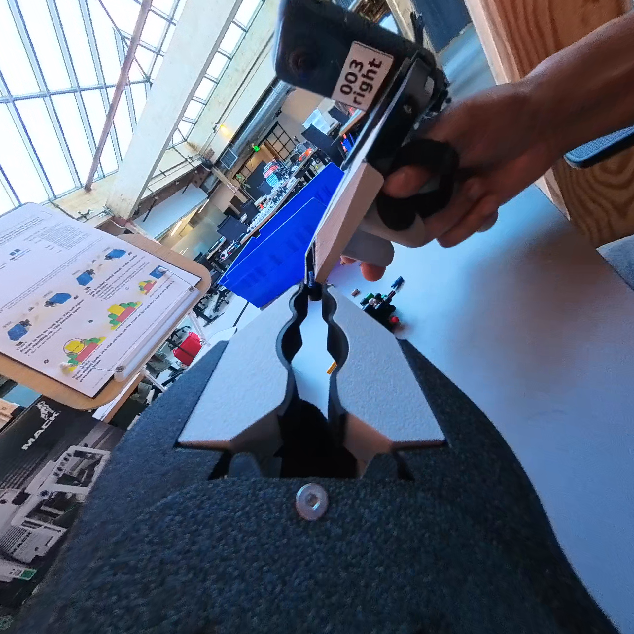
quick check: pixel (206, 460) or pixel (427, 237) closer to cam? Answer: pixel (206, 460)
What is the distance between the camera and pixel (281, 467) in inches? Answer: 7.9 inches
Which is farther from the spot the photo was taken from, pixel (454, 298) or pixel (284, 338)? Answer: pixel (454, 298)
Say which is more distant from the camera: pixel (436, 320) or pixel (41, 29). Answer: pixel (41, 29)
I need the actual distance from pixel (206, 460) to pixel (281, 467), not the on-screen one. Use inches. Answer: 6.4 inches
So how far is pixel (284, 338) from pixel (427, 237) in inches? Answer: 5.7 inches
